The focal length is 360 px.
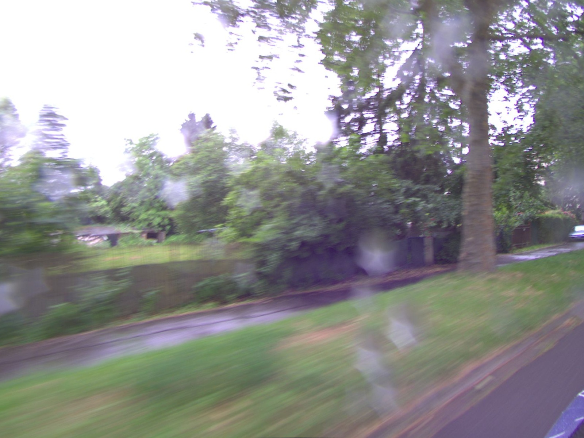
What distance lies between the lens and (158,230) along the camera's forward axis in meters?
49.0

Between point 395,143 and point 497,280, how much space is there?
19.0m

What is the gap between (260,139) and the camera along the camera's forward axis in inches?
923

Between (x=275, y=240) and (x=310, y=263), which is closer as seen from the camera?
(x=275, y=240)

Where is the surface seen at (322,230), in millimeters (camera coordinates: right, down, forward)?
(1081, 398, 12635)

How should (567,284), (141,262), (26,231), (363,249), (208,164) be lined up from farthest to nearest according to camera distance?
(208,164)
(363,249)
(141,262)
(26,231)
(567,284)

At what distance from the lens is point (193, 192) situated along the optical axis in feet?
71.9

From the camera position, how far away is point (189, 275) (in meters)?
10.8

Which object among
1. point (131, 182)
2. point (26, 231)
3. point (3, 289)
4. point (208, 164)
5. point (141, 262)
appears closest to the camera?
point (3, 289)

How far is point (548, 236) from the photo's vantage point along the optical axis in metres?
29.9

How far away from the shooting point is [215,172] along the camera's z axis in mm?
22218

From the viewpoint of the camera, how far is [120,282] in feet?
31.8

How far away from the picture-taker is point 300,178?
45.3ft

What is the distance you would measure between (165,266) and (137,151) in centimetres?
5057

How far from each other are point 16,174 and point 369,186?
499 inches

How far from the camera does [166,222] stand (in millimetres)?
48774

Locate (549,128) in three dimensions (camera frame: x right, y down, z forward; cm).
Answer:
(1126, -382, 1556)

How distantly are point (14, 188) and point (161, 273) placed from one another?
3.93 meters

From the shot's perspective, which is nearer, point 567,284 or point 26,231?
point 567,284

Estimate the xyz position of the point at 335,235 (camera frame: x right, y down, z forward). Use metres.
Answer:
(1.53, 0.56, 12.78)

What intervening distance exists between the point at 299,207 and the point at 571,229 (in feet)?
107

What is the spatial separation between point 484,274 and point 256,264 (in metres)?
6.69

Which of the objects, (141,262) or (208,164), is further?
(208,164)
